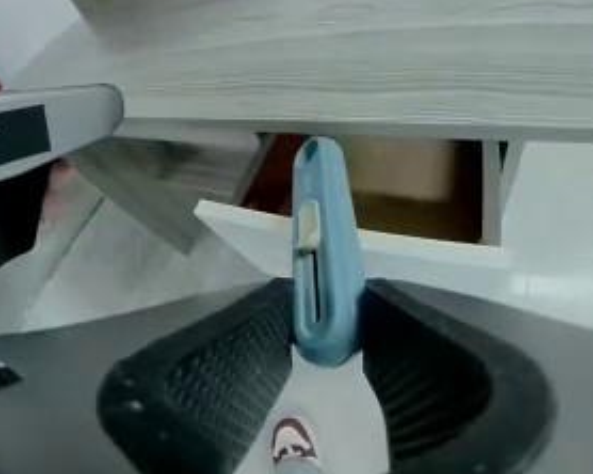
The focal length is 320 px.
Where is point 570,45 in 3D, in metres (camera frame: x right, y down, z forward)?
(0.151, -0.092, 0.117)

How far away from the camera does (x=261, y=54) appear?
210 mm

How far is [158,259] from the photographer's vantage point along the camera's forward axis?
43.19 inches

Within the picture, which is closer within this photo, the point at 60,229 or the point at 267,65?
the point at 267,65

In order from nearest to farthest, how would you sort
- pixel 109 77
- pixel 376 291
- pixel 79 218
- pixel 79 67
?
1. pixel 376 291
2. pixel 109 77
3. pixel 79 67
4. pixel 79 218

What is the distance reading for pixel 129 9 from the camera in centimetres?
45.3

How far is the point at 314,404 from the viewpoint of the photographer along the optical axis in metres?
0.78

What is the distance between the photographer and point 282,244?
0.703ft

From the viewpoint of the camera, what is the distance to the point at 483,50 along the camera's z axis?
0.455 ft

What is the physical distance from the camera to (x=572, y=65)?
0.372ft

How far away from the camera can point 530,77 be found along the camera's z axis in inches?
4.77

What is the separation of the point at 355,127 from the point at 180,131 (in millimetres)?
131

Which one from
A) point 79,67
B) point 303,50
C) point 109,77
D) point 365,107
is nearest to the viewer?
point 365,107

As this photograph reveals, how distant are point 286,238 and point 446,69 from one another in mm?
134

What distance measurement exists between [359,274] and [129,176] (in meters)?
0.85

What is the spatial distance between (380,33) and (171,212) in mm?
921

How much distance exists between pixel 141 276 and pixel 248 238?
978 mm

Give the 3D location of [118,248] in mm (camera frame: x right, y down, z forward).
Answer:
(-550, 60, 981)

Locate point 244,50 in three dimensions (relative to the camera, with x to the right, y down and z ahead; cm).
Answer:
(-4.5, -14.3, 22.2)

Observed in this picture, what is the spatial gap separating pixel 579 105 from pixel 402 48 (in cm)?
10.5

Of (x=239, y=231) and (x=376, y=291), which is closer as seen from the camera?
(x=376, y=291)

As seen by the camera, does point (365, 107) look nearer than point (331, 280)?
No

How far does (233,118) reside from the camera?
18.4 centimetres
